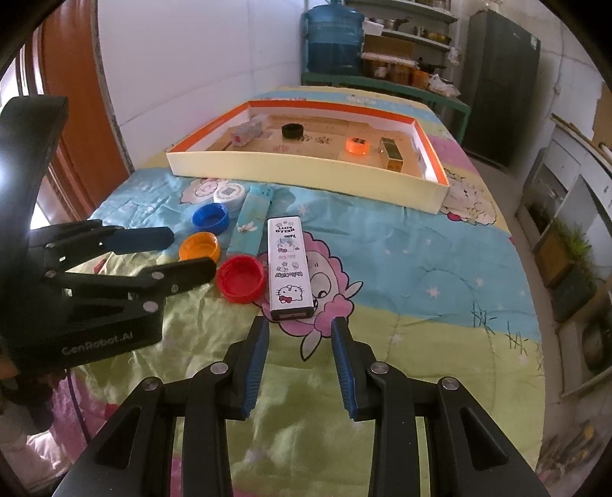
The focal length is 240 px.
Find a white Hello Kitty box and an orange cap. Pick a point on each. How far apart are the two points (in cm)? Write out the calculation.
White Hello Kitty box: pixel (287, 270), depth: about 14.6 cm
Orange cap: pixel (358, 145), depth: about 25.3 cm
Offset in the image plane: about 16.3 cm
Depth offset = 25.3 - 14.6 = 10.7 cm
Distance = sqrt(offset in the image plane^2 + depth offset^2) = sqrt(16.3^2 + 10.7^2) = 19.5 cm
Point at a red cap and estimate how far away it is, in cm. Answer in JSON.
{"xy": [241, 276], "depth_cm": 15.1}
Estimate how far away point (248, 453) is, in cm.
8.8
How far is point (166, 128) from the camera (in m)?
0.309
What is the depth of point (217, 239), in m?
0.177
